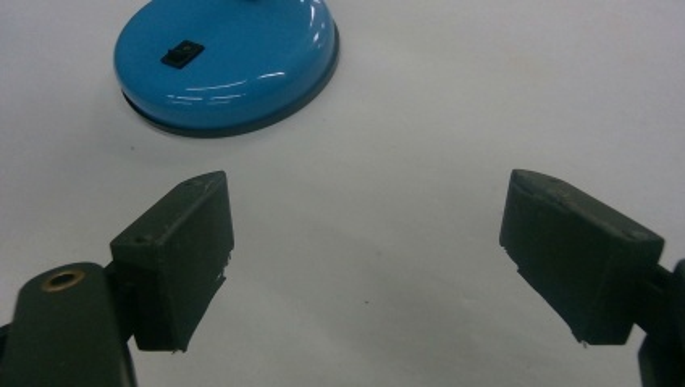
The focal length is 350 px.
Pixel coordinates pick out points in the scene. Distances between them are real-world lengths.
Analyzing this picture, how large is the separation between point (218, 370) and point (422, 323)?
8.2 cm

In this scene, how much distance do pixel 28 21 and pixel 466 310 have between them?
1.219 ft

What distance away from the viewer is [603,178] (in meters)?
0.17

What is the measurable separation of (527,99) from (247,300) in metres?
0.18

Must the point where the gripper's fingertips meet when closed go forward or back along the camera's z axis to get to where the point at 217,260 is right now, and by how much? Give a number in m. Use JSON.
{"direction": "back", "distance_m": 0.026}

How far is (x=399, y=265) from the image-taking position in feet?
0.50

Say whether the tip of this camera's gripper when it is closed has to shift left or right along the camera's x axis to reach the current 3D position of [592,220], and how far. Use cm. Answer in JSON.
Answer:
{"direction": "right", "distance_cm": 4.2}

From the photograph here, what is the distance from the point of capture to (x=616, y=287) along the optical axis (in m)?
0.07

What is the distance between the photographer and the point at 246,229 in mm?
167

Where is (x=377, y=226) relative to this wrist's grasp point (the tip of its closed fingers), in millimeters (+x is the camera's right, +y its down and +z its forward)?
(8, 9, 51)

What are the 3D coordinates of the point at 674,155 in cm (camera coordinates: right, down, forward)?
(16.6, -1.9, 17.5)

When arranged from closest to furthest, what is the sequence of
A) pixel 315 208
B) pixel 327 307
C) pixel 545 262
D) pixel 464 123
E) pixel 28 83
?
pixel 545 262 < pixel 327 307 < pixel 315 208 < pixel 464 123 < pixel 28 83

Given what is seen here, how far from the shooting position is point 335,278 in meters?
0.15

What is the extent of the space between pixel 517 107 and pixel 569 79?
0.04 m

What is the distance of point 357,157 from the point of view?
186mm

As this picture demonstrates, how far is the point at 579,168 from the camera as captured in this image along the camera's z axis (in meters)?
0.17

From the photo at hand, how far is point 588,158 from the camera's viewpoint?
17.7 cm

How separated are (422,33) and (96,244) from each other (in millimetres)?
229

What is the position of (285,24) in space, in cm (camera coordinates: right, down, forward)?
(-3.4, -10.2, 21.2)

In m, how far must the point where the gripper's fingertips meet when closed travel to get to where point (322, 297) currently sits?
0.05

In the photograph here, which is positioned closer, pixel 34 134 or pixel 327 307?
pixel 327 307

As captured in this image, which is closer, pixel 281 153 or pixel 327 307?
pixel 327 307

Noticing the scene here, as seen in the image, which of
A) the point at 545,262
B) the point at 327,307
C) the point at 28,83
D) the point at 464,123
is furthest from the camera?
the point at 28,83

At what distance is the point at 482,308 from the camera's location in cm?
14.2

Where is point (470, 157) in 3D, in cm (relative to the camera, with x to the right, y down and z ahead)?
(6.7, -1.9, 18.1)

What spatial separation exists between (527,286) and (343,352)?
0.265ft

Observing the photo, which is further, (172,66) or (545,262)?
(172,66)
